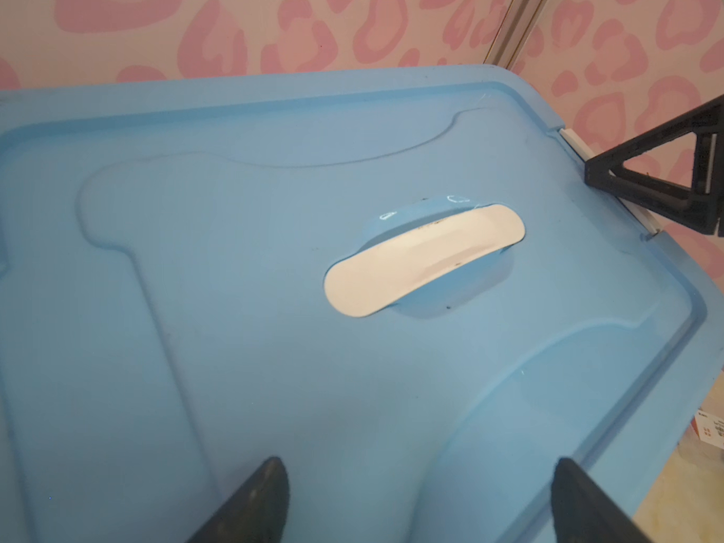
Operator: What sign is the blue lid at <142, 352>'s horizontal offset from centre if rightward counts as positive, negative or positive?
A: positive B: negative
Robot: B
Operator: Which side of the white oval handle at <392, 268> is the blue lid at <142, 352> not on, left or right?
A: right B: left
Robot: A
